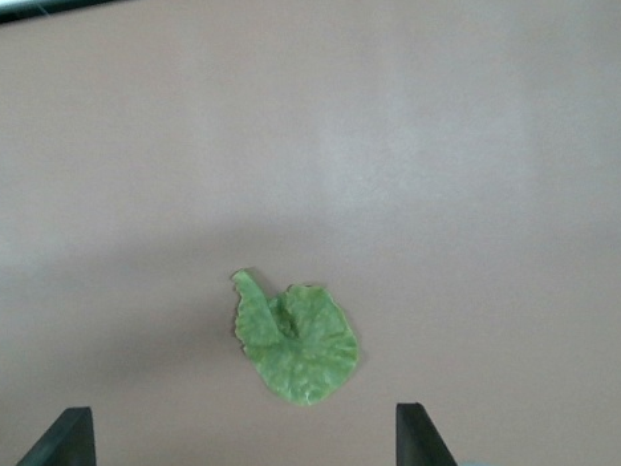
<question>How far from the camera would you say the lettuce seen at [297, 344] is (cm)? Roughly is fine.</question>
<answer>I'd say 51 cm.</answer>
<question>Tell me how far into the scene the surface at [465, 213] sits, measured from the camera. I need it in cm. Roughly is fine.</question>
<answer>Maybe 51 cm.</answer>
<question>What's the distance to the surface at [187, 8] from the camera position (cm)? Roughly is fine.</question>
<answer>The camera is 49 cm from the surface at [187, 8].</answer>
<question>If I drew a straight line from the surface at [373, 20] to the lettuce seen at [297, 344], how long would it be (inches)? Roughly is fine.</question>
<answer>13 in</answer>
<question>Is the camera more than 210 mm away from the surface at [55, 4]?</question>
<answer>yep</answer>
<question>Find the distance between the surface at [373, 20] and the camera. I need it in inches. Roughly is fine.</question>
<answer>20 in or so.</answer>
